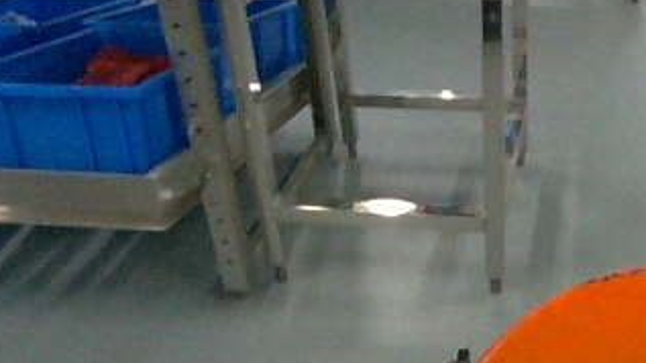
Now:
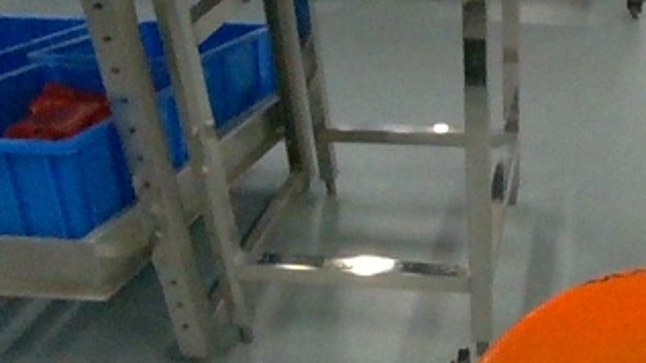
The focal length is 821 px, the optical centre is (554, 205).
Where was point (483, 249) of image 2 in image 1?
[498, 194]
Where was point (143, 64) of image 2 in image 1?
[198, 22]
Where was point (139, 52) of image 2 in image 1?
[195, 10]
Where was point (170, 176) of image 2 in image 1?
[219, 124]
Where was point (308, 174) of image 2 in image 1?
[332, 136]
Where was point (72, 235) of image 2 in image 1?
[136, 171]
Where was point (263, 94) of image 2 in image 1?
[292, 63]
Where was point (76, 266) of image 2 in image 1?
[138, 199]
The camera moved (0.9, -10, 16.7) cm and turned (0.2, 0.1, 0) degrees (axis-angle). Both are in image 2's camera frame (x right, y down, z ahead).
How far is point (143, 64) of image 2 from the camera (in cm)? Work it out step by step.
Match in image 1: (198, 22)
Lens distortion: small
Without the rotation = (198, 22) rotated by (-0.2, -0.1, 0) degrees = (197, 25)
Shift in x = 197 - 143 = 54 px
Pixels from centre = 197 - 554 = -357 px
Depth = (focal length * move right - pixels from centre * move ahead) / shift = (821 * 0.9 - (-357) * 16.7) / 54 = (738.9 - (-5961.9)) / 54 = 6700.8 / 54 = 124.1 cm
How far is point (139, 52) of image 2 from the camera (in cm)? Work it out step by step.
Match in image 1: (195, 10)
Lens distortion: small
Without the rotation = (195, 10) rotated by (-0.2, -0.1, 0) degrees = (194, 13)
Shift in x = 194 - 139 = 55 px
Pixels from centre = 194 - 554 = -360 px
Depth = (focal length * move right - pixels from centre * move ahead) / shift = (821 * 0.9 - (-360) * 16.7) / 55 = (738.9 - (-6012)) / 55 = 6750.9 / 55 = 122.7 cm
